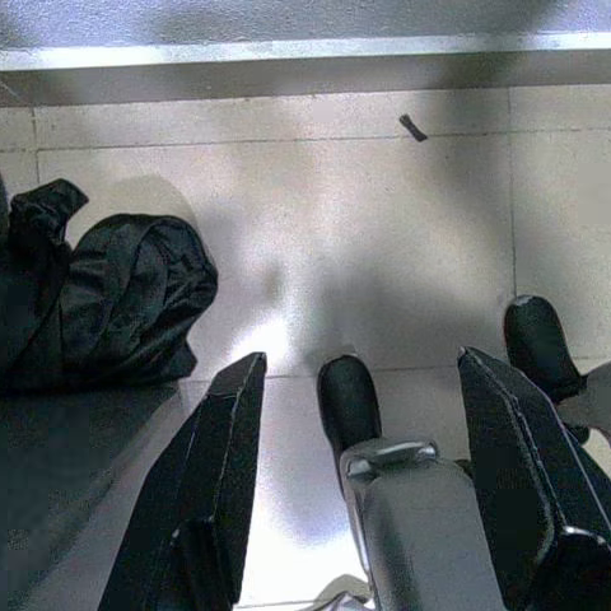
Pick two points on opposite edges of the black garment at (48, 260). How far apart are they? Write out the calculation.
True size ~ 23.4 cm
Endpoints: (44, 185), (55, 389)
Size in the image = sqrt((55 - 44)**2 + (389 - 185)**2) = 204 px
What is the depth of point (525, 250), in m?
0.657
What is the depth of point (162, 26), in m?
0.480
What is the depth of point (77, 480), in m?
0.297
